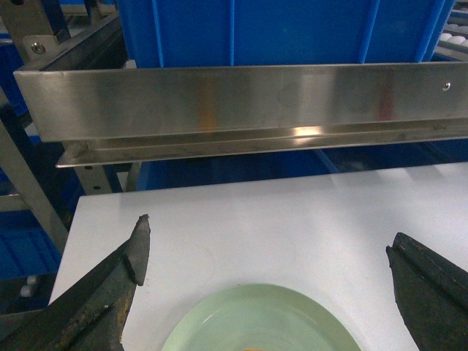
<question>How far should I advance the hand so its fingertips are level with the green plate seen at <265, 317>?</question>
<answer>0.105 m from the fingertips.</answer>
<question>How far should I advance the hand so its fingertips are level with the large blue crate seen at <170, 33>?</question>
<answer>0.232 m from the fingertips.</answer>
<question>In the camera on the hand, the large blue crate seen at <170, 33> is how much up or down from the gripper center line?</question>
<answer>Around 0.050 m up, I think.</answer>
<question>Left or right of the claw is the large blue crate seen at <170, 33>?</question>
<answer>Left.</answer>
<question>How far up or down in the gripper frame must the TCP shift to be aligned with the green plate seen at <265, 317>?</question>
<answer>0.192 m down in the wrist view.</answer>
